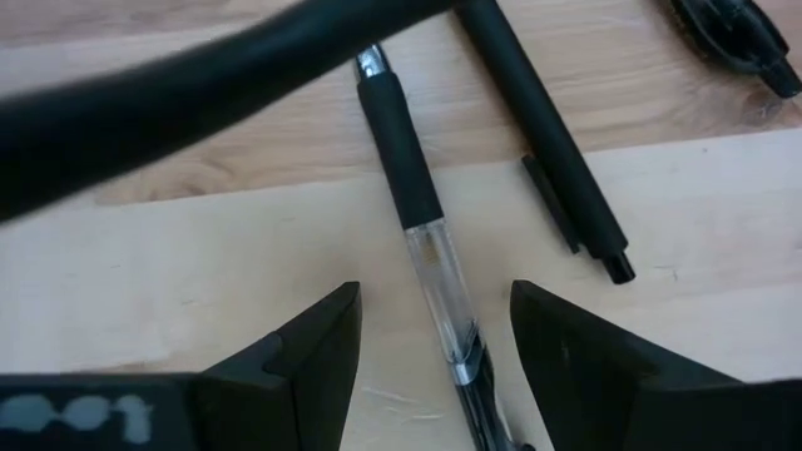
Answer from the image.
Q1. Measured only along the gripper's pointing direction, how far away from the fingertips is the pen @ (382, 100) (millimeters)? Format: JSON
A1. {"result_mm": 14}

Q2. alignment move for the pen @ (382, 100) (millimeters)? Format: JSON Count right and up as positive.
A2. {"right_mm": -16, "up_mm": 51}

